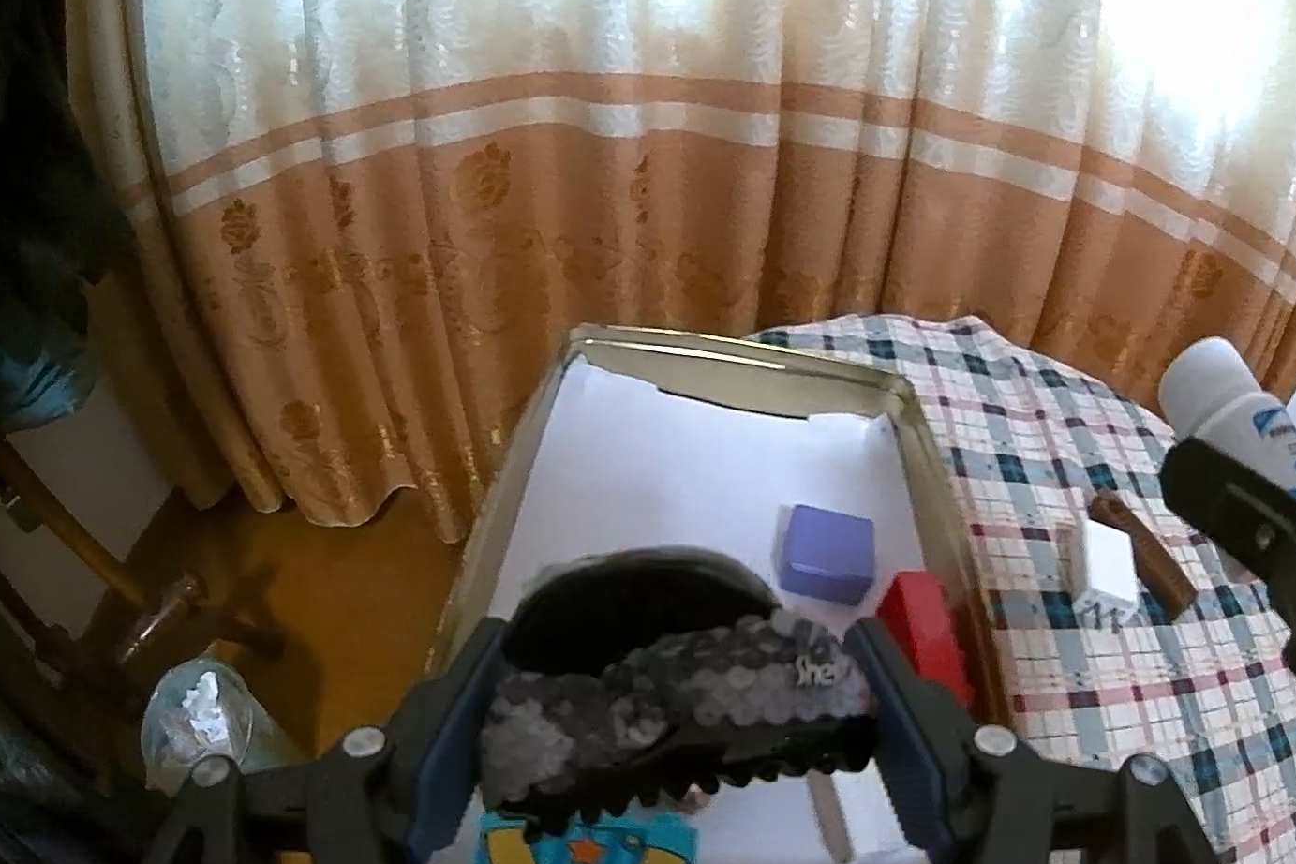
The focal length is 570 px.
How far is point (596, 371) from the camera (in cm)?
31.9
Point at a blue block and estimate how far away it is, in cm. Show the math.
Position in the image: (827, 557)
Opposite edges: (782, 544), (875, 565)
Size in the image = sqrt((875 - 782)^2 + (565 - 544)^2) = 95 px
True size ≈ 4.2 cm
Distance from the camera = focal length * true size / size in the image = 570 * 4.2 / 95 = 25.2 cm
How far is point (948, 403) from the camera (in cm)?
36.0
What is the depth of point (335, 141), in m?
0.486
